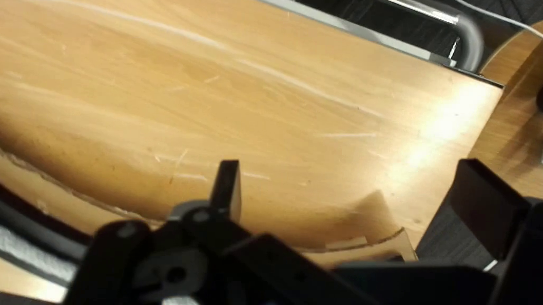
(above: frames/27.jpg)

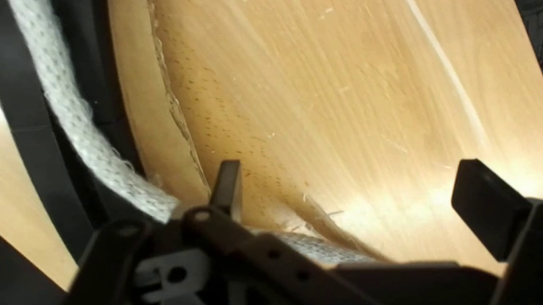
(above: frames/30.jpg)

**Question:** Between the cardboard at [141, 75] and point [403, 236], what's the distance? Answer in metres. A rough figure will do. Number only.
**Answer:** 0.25

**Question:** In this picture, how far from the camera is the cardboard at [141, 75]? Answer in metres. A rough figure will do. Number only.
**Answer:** 0.23

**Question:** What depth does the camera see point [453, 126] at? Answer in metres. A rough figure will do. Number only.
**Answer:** 0.29

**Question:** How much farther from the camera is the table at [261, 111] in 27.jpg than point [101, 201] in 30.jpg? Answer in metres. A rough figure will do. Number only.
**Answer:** 0.19

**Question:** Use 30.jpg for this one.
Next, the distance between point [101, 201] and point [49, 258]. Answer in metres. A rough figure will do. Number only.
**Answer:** 0.16

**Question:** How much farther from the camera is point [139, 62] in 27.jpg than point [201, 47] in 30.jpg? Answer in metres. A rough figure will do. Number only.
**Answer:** 0.14

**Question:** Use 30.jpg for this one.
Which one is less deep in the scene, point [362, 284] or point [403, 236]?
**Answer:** point [362, 284]

